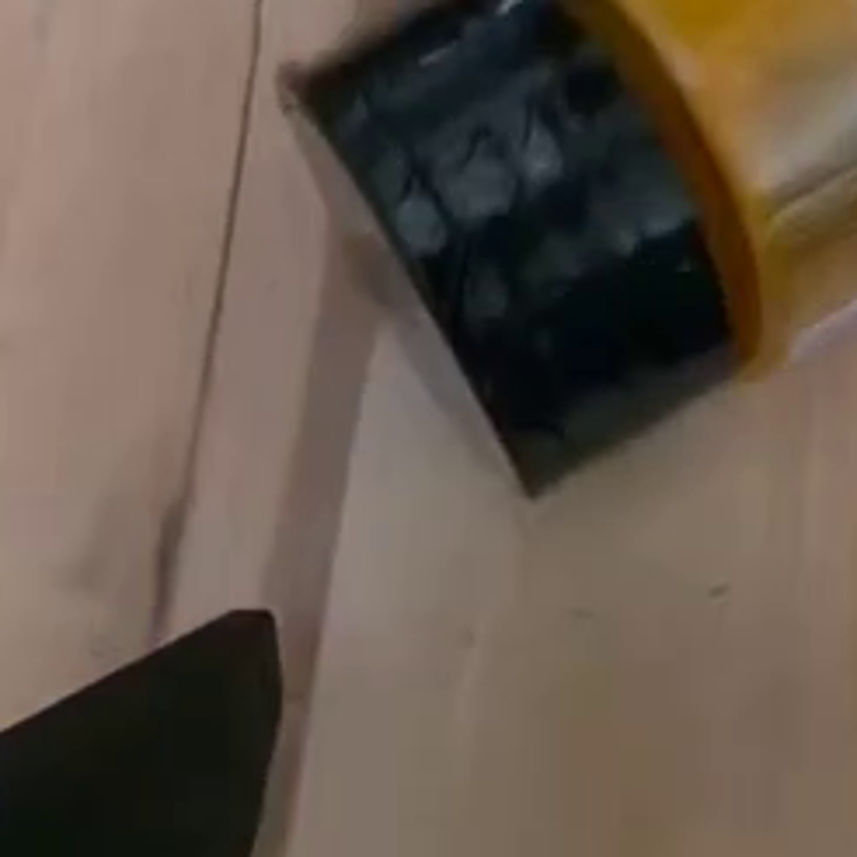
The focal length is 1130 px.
What's your best estimate of how long the black lid is?
(A) 3.9 cm
(B) 9.1 cm
(C) 2.5 cm
(D) 5.9 cm
=> A
the black lid how wide
(A) 7.9 cm
(B) 15.3 cm
(C) 2.1 cm
(D) 4.0 cm
=> C
